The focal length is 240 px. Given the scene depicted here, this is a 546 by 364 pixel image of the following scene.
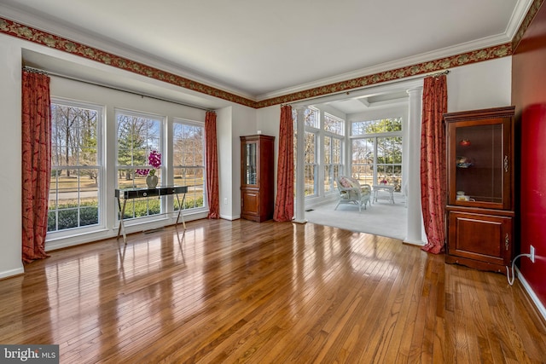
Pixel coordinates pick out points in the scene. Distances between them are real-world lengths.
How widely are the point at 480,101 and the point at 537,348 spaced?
9.22 feet

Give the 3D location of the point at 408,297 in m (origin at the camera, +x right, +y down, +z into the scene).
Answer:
(1.23, 1.05, 2.16)

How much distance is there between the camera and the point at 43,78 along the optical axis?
307 centimetres

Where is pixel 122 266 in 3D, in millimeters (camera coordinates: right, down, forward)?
(-1801, 1010, 2840)

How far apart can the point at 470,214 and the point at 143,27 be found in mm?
4422

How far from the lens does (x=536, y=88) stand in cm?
213

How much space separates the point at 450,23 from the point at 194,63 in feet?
11.5

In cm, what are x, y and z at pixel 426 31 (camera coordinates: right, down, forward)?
(187, -183, 288)

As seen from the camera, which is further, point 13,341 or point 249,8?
point 249,8

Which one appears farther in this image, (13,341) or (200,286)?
(200,286)

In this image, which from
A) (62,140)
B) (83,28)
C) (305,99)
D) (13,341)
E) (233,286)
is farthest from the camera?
(305,99)

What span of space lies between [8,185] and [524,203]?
5368mm

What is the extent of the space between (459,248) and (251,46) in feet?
12.1

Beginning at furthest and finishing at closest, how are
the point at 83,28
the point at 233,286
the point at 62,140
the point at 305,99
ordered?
the point at 305,99 → the point at 62,140 → the point at 83,28 → the point at 233,286

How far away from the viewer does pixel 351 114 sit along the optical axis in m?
8.64

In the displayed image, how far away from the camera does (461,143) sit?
2.88 metres

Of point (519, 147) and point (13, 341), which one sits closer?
point (13, 341)

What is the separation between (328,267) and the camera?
112 inches

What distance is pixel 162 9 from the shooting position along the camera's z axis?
8.15 ft

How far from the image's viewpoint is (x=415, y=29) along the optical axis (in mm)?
2838

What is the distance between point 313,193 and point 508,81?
4.96 meters

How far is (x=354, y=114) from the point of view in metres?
8.57

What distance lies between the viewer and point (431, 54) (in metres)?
3.40
